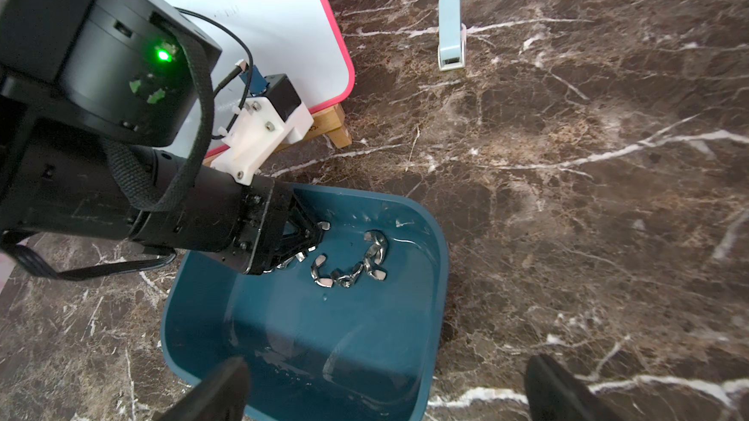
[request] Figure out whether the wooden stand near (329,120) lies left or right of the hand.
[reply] left
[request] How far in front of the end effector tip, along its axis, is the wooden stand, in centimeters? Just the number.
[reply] 23.4
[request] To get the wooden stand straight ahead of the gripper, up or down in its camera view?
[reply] up
